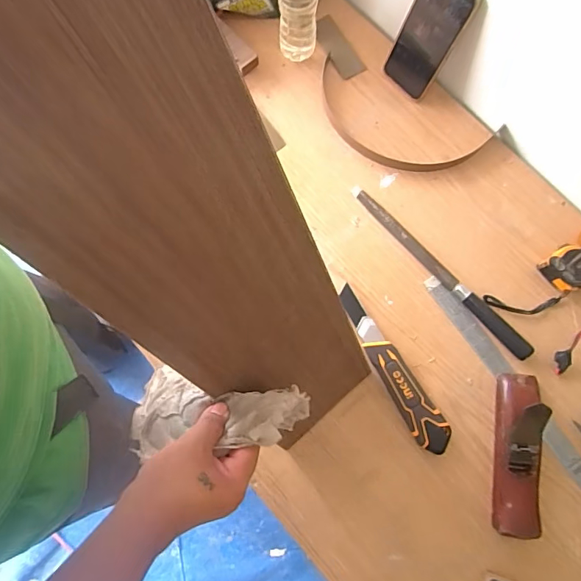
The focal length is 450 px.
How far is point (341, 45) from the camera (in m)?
0.72
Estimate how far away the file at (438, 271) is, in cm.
63.4
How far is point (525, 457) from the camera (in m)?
0.54
